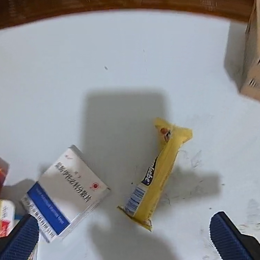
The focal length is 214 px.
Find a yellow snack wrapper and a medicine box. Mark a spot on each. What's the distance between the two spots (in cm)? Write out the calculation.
Yellow snack wrapper: pixel (157, 173), depth ~ 18.2 cm
Medicine box: pixel (70, 191), depth ~ 20.0 cm
Offset in the image plane ~ 8.2 cm
Depth offset = 20.0 - 18.2 = 1.8 cm
Total distance = sqrt(offset in the image plane**2 + depth offset**2) = sqrt(8.2**2 + 1.8**2) = 8.4 cm
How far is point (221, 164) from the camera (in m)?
0.203
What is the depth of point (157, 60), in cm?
25.1
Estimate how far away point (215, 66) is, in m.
0.236
